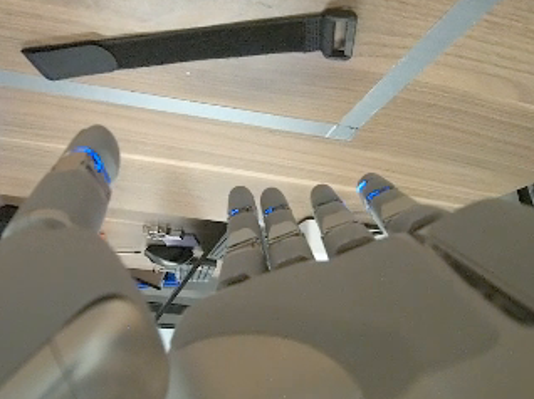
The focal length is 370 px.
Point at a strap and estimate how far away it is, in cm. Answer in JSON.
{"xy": [321, 32], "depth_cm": 20.1}
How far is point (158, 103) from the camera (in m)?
0.279
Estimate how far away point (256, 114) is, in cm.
28.6
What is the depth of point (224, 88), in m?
0.258
